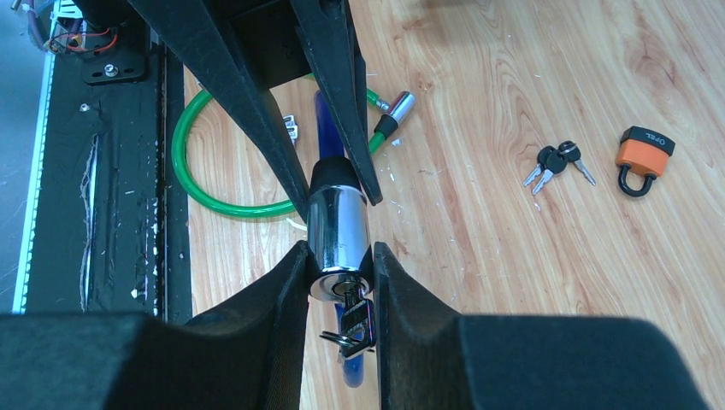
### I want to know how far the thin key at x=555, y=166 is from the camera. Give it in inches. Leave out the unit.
15.0

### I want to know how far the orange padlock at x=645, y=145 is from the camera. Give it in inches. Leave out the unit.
14.9

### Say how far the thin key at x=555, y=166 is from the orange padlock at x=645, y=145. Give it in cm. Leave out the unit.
9.5

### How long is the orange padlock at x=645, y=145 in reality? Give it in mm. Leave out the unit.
72

